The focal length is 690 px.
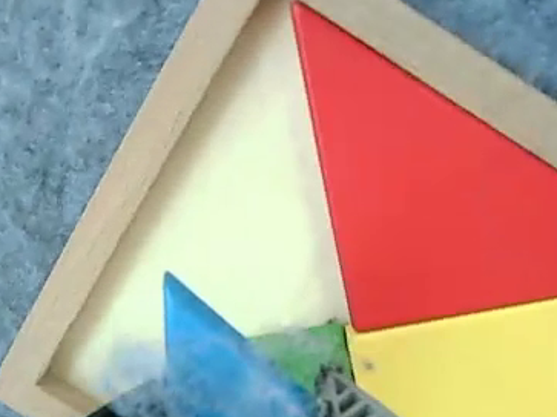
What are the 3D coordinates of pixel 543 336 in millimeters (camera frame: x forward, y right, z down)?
(147, 54, 26)

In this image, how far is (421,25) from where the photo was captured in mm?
134

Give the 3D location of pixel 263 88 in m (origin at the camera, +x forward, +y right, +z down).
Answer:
(0.144, -0.003, -0.024)

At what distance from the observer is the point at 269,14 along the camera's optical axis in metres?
0.14

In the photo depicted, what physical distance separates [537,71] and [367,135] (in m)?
0.04

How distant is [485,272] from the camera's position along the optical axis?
144mm

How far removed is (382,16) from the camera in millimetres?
134

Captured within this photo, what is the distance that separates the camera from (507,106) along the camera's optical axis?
0.449 ft

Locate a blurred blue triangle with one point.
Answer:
[203,390]

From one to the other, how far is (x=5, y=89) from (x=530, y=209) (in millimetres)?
111

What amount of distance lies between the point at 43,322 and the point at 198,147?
0.05 metres

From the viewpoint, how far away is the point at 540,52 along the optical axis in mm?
143

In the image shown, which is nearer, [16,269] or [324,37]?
[324,37]

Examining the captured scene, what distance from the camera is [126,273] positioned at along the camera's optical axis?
156 millimetres

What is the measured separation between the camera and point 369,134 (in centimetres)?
13.8

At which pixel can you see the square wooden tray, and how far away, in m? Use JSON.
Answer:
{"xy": [149, 181], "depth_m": 0.143}

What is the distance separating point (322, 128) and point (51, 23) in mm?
61

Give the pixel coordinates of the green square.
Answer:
[316, 354]

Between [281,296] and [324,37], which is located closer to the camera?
[324,37]
